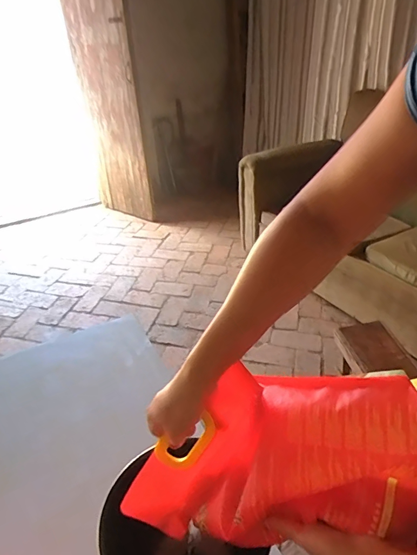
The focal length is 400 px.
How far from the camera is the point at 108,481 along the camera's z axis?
2.573ft

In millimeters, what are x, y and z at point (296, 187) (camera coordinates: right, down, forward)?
(507, -512, 2288)

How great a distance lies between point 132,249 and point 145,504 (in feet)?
7.49

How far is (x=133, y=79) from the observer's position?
8.731 ft

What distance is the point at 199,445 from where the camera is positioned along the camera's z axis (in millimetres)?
498

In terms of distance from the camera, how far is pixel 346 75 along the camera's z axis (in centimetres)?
238.1

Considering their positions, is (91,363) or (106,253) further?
(106,253)

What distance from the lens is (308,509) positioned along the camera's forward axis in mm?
447

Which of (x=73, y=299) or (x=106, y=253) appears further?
(x=106, y=253)

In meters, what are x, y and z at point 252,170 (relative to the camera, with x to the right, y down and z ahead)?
(0.244, -0.584, 2.187)

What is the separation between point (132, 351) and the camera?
106.1 cm

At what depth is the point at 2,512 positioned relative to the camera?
707 mm

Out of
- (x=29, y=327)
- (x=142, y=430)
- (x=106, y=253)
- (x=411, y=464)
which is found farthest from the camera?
(x=106, y=253)

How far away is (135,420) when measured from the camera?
2.969 ft

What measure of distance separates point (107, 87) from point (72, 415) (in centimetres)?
233.5

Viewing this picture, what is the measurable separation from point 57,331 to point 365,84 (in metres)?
2.22

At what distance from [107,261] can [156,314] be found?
0.68 m

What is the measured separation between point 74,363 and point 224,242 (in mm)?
1923

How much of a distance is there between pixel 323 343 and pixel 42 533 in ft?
4.62

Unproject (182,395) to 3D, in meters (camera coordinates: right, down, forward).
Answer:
(-0.028, 0.127, 0.425)

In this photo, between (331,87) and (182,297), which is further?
(331,87)

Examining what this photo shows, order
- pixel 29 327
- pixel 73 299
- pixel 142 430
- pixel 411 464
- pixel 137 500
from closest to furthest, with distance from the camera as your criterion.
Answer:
pixel 411 464, pixel 137 500, pixel 142 430, pixel 29 327, pixel 73 299

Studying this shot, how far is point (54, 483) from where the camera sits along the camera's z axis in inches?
30.14
